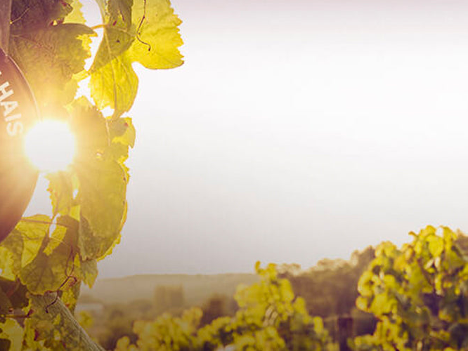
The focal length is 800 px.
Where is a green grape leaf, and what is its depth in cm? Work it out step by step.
Position in the image: (100, 180)
Edges: (95, 109), (102, 257)
Apparent size = √((102 − 95)² + (257 − 109)²) = 148 px
True size ≈ 12.0 cm
Depth = focal length × true size ÷ apparent size = 800 × 12.0 ÷ 148 = 64.9 cm
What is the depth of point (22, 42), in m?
0.65
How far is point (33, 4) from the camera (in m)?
0.65
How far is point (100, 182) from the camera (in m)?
0.65
